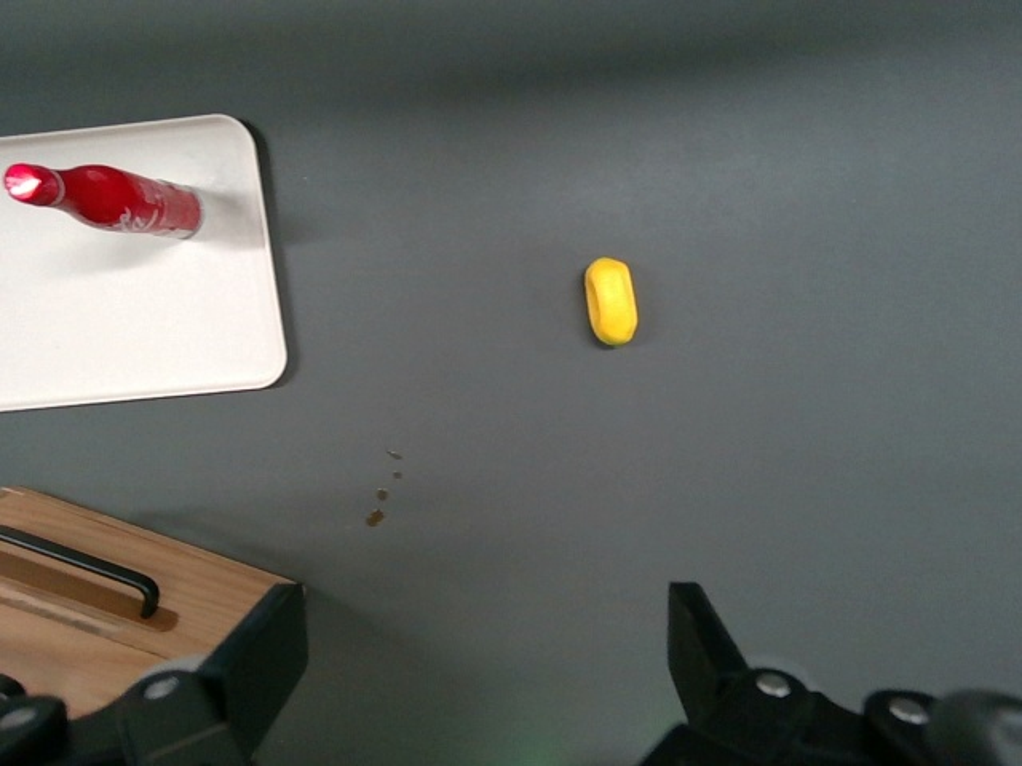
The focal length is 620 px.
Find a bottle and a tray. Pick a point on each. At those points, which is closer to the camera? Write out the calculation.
Bottle: at (110, 200), depth: about 48.1 cm
Tray: at (144, 318), depth: about 62.2 cm
Depths: 48.1 < 62.2
Answer: bottle
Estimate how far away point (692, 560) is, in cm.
64.9
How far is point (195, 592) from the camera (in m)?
0.585
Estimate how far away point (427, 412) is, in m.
0.630
